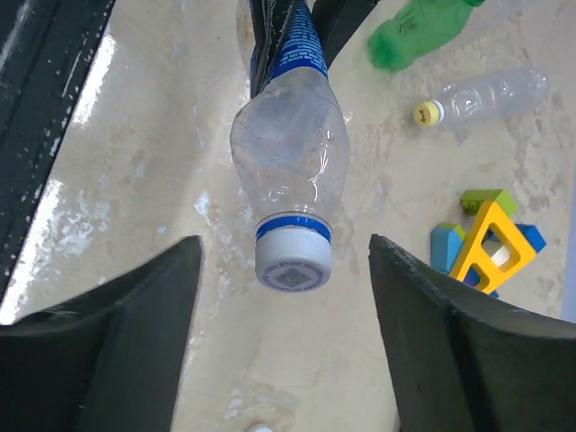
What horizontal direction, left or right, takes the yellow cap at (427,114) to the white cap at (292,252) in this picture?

Left

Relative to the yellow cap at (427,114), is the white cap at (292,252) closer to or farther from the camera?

Closer

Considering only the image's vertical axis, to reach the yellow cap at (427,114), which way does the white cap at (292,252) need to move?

Up

